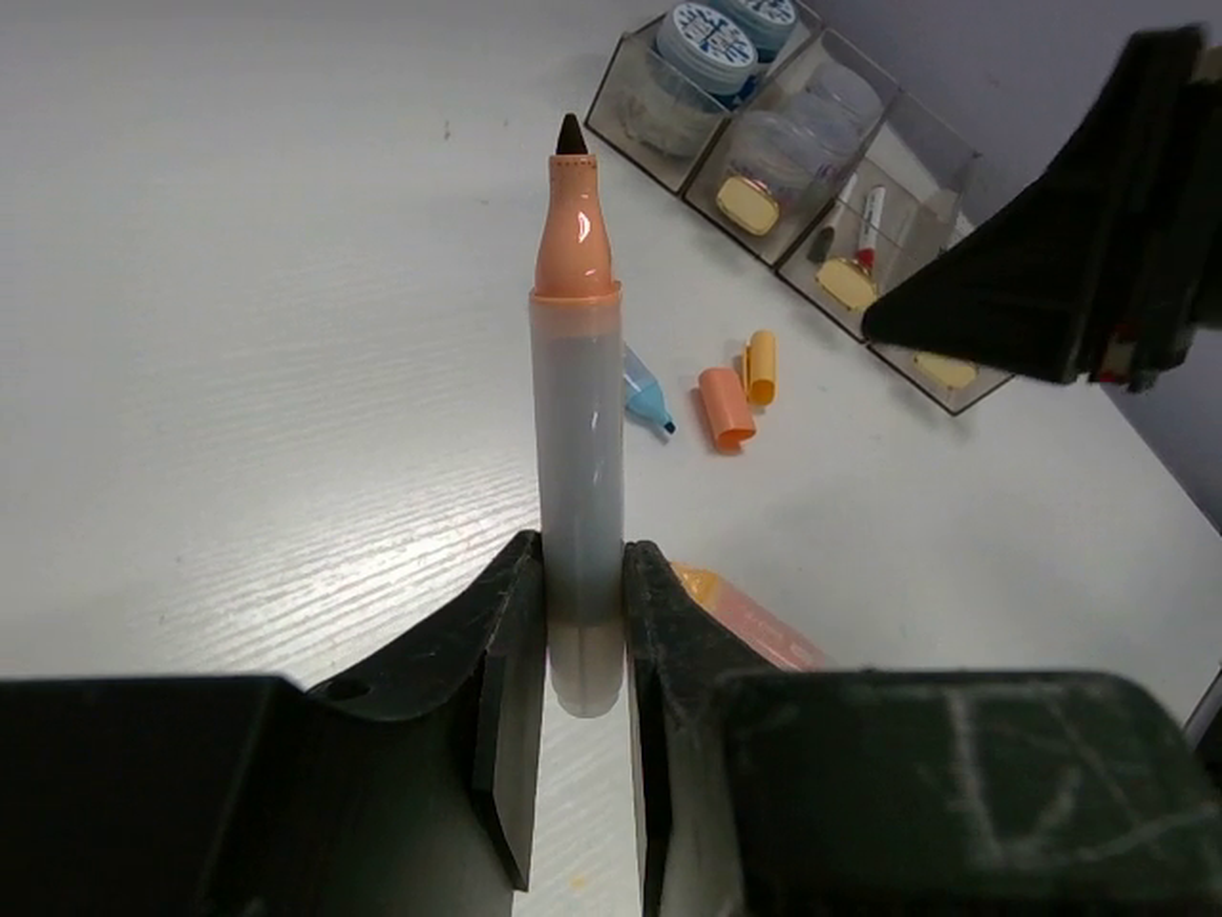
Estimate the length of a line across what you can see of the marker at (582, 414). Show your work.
Actual size ≈ 1.4 cm
Endpoints: (535, 417), (621, 413)
Size in the image = √((621 - 535)² + (417 - 413)²) = 86 px
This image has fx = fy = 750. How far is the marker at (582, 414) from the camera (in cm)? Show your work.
Depth = focal length × actual size / size in the image = 750 × 1.4 / 86 = 12.2 cm
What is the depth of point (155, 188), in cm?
32.6
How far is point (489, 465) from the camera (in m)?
0.331
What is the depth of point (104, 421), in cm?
27.0
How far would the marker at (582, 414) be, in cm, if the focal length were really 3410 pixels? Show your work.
Depth = focal length × actual size / size in the image = 3410 × 1.4 / 86 = 55.5 cm
